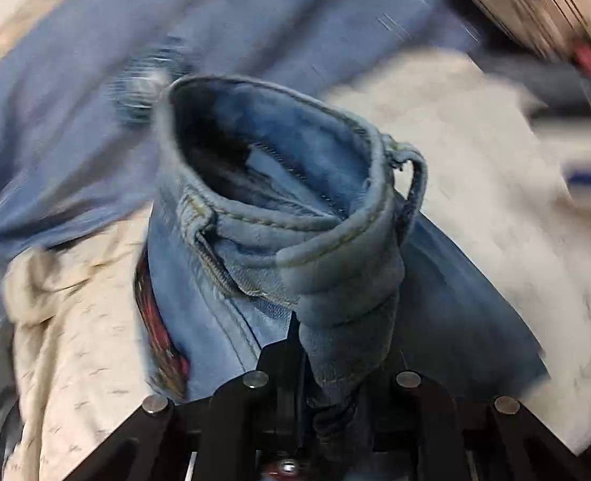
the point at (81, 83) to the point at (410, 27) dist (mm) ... 557
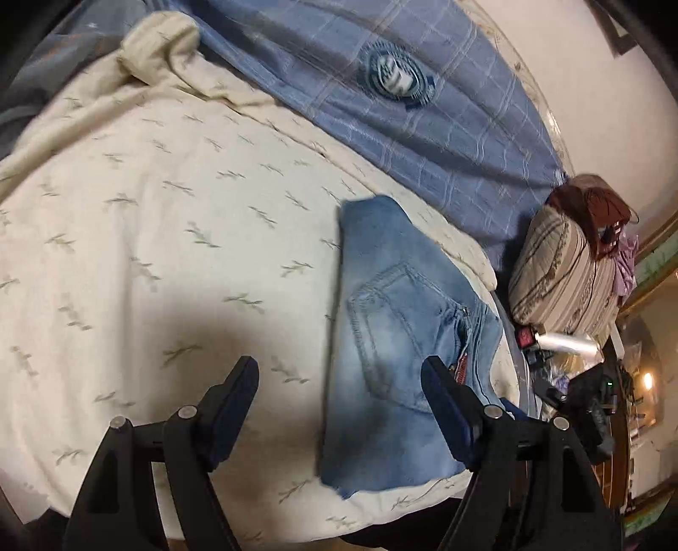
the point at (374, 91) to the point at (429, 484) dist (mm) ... 551
